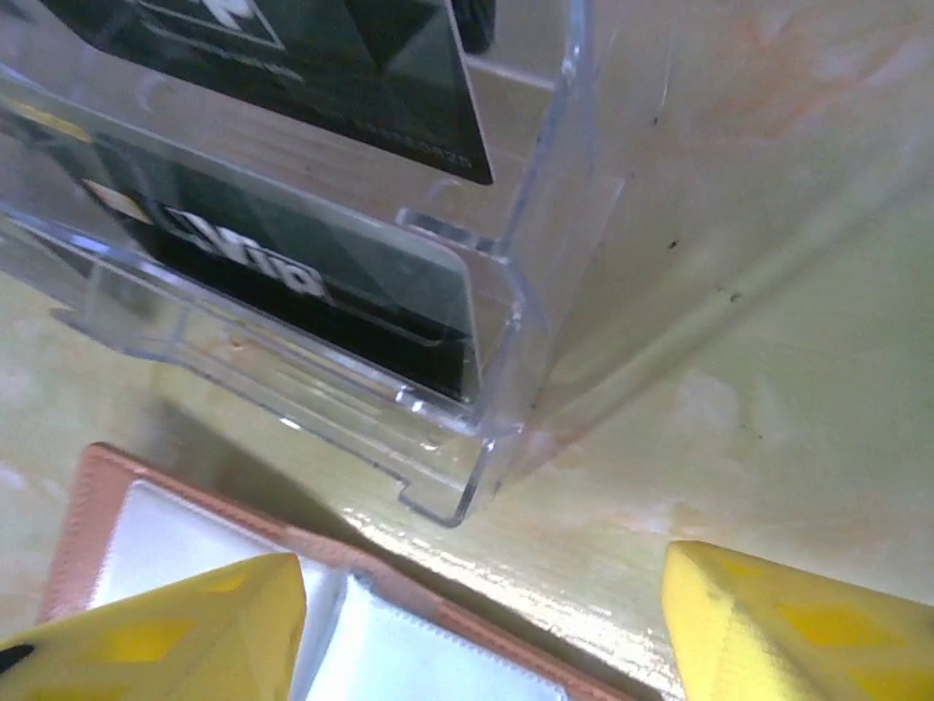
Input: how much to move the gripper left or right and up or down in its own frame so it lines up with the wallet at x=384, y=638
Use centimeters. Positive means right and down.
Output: -2.3, 4.9
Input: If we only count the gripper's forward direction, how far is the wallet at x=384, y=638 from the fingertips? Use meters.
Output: 0.027
